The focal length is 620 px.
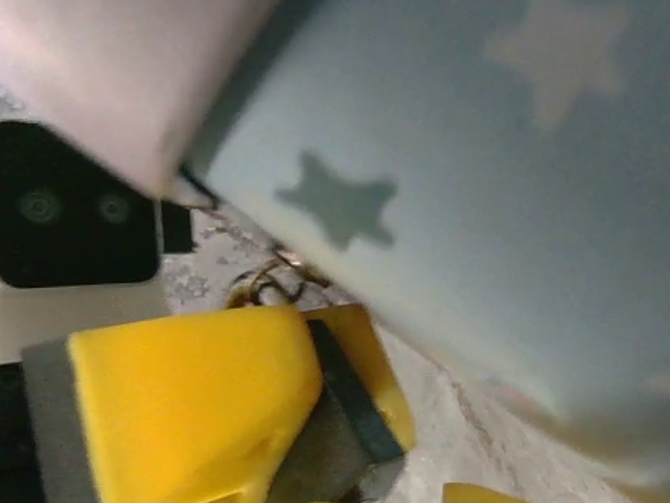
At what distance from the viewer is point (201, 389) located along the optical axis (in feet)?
0.29

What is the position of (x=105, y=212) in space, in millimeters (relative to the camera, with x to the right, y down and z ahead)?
(-59, -10, 165)

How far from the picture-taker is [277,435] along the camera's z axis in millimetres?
86

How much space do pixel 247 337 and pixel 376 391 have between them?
21 millimetres

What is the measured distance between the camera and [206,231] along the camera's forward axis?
689 millimetres

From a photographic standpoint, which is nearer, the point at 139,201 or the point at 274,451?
the point at 274,451

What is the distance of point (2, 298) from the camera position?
0.508 feet

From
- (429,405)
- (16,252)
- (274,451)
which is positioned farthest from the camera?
(429,405)

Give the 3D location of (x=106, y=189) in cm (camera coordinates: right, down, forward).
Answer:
(-5.9, -1.6, 16.5)

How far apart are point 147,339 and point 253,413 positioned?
0.066 feet

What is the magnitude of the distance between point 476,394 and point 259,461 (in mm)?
253

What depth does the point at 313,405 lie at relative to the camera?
3.52 inches

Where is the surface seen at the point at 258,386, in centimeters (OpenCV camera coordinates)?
(-1.1, 1.9, 8.6)

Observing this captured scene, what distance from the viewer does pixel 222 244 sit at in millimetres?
691

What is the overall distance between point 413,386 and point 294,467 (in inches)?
13.12

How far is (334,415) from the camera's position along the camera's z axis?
0.287 ft

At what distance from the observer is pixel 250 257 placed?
69.7 centimetres

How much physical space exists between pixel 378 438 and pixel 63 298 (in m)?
0.11

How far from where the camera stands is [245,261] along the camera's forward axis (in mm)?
695

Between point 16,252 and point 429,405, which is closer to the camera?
point 16,252

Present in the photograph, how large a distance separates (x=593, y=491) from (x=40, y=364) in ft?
0.64

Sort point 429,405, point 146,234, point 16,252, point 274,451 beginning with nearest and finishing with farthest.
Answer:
point 274,451, point 16,252, point 146,234, point 429,405

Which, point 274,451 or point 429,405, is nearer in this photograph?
point 274,451
